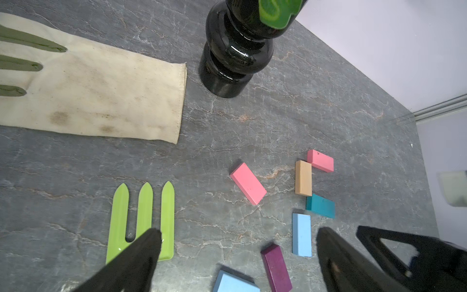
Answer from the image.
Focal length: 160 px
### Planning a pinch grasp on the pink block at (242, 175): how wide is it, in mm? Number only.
31

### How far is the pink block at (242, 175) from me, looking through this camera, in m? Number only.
0.260

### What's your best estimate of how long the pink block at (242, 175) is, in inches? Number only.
2.4

